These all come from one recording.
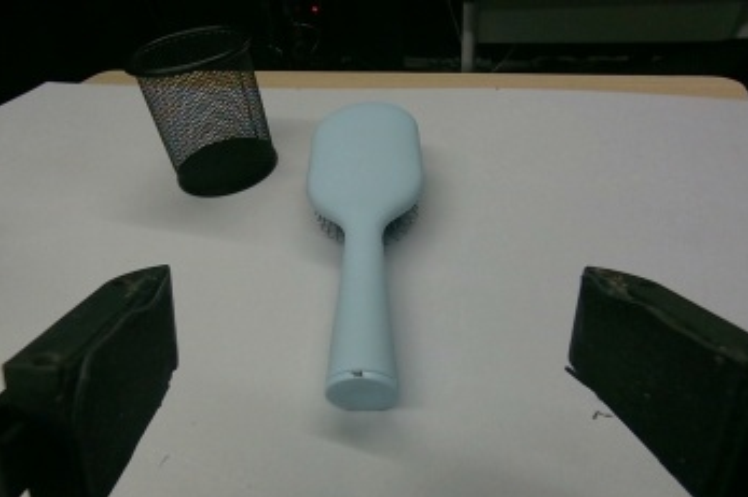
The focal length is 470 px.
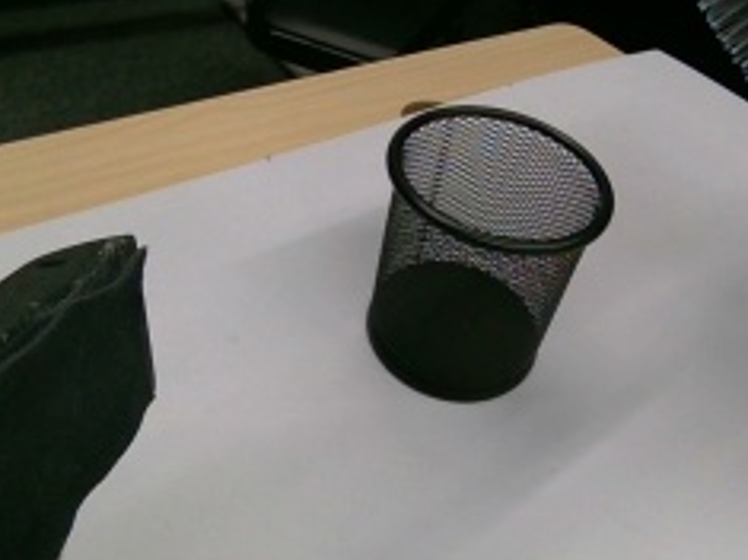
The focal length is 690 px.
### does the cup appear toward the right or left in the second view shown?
right

